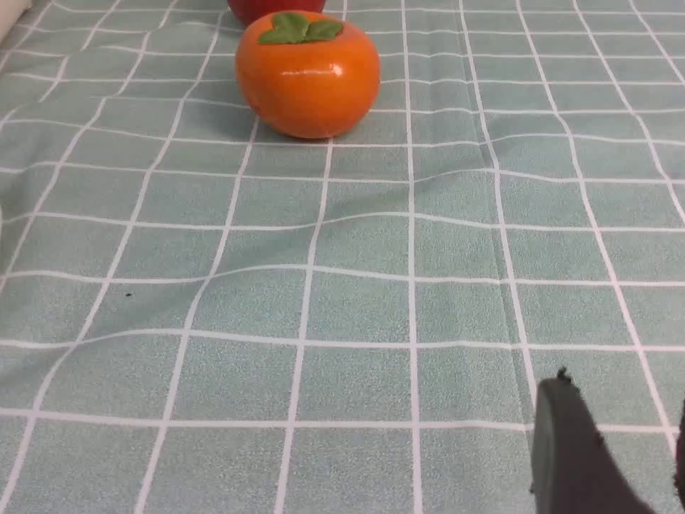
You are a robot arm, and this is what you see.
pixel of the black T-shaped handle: not in the image
